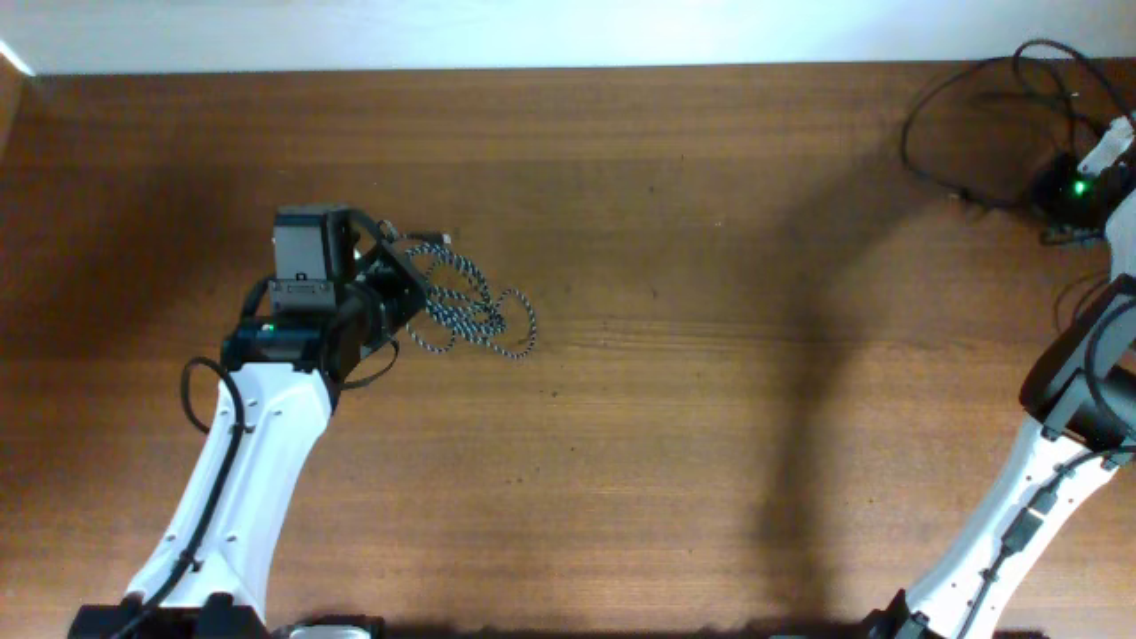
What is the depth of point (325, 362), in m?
0.57
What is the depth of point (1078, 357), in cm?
61.5
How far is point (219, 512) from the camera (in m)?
0.47
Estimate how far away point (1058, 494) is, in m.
0.64
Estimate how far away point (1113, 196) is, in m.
0.76
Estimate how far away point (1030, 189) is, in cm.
91.2
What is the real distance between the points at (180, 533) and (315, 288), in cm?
21.8
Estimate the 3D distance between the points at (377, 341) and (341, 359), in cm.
16.9
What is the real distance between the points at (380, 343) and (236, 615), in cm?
36.7
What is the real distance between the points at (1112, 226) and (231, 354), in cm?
76.5
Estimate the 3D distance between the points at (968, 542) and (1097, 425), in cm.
13.7
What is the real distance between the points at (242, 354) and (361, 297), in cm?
14.2
